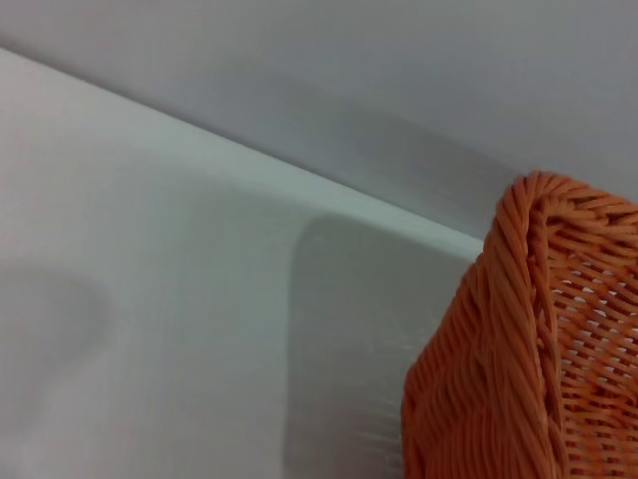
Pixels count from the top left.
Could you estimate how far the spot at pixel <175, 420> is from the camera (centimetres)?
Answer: 24.8 centimetres from the camera.
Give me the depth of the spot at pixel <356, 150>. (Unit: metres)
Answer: Close to 0.342 metres.
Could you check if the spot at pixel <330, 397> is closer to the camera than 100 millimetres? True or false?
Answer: false
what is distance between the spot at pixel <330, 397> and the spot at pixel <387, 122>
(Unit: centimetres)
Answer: Roughly 12.6 centimetres in a straight line.
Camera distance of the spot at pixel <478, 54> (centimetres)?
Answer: I'd estimate 29.2 centimetres.
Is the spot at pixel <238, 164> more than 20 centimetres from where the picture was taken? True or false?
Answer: true
